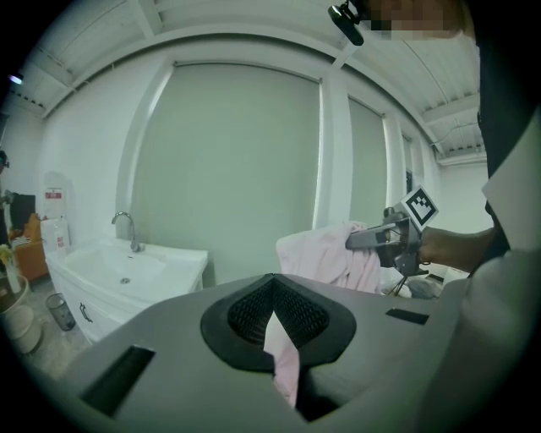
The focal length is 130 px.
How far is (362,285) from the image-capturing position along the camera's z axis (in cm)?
19.2

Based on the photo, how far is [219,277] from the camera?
954 millimetres

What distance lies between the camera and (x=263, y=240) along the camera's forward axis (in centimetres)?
101.6

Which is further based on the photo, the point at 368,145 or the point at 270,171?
the point at 368,145

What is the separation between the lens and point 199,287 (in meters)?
0.708

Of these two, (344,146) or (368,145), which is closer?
(344,146)

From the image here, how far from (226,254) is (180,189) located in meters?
0.617

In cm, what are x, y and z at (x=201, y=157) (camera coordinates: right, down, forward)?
(-54.2, -42.5, 87.3)

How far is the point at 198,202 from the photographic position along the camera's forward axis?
891mm

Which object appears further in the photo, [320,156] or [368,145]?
[368,145]

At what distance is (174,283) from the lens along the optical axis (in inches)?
18.21

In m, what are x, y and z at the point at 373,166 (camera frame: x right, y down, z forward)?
(1.170, -0.538, 1.205)

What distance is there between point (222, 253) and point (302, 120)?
1.349 metres

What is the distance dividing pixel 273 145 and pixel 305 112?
50.5 centimetres

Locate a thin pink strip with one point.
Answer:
(282, 360)

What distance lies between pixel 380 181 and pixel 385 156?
1.248 feet

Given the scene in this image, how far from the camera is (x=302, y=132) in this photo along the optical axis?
1.021 m

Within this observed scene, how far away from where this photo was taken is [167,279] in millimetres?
485
